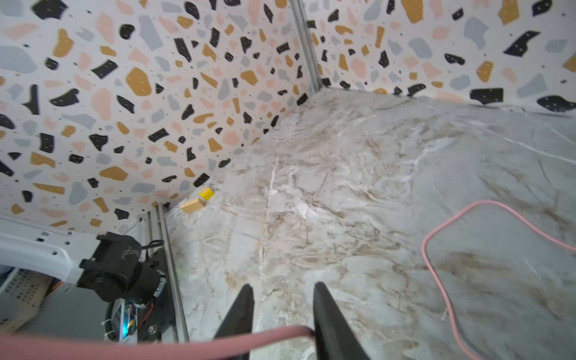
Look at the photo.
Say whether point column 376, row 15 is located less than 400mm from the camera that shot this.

No

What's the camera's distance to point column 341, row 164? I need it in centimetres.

47.4cm, roughly.

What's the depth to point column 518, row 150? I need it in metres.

0.338m.

